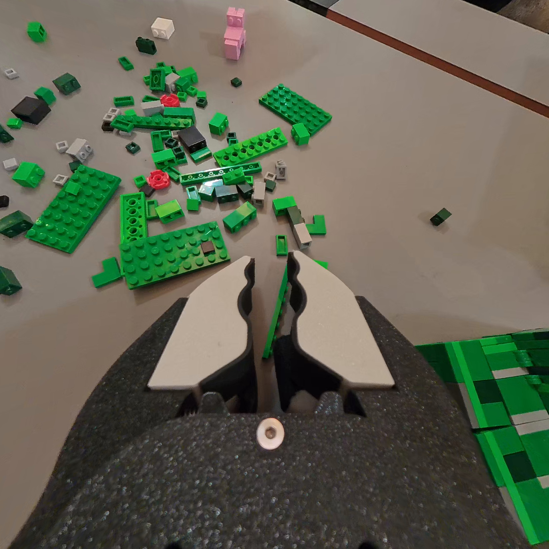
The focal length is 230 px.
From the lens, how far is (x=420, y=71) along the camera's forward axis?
0.256 meters

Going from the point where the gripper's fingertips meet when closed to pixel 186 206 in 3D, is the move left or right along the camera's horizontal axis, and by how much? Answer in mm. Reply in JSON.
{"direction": "left", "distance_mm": 63}

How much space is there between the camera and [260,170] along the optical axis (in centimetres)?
18.7

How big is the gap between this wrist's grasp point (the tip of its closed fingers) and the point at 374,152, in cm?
14.9

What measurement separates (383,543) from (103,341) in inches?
6.09

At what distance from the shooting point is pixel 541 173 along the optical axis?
21.0cm

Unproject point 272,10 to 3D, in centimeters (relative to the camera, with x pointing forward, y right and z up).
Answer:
(28.2, -0.2, 32.3)

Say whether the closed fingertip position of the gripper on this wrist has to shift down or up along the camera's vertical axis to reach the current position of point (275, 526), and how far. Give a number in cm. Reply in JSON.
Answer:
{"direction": "down", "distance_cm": 5.2}

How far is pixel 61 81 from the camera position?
7.92 inches

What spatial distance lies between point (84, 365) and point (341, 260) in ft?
0.565

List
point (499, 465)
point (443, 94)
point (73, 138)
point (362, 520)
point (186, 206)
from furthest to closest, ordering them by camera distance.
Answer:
point (443, 94), point (73, 138), point (186, 206), point (499, 465), point (362, 520)

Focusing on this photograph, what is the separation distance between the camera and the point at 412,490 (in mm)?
42

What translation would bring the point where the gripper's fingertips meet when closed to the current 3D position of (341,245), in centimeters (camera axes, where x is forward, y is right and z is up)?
(2.7, 5.1, 1.2)

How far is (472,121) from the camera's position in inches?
9.06

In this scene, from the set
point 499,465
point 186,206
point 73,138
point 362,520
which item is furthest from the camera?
point 73,138

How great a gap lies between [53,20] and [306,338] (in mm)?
417

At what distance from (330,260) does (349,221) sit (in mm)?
38

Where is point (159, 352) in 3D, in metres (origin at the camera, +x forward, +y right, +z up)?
(0.072, -0.036, -0.024)

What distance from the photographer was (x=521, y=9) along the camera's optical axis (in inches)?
74.03

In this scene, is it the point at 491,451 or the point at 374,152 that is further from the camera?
the point at 374,152

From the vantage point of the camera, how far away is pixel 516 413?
0.301 ft

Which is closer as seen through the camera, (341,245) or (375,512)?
(375,512)

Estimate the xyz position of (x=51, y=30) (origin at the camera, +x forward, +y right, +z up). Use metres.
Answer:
(0.239, -0.232, 0.254)

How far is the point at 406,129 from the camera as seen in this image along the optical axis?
0.220m

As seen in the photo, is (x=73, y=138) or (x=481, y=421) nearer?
(x=481, y=421)

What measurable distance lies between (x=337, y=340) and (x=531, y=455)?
0.090 m

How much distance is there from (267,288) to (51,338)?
0.428 feet
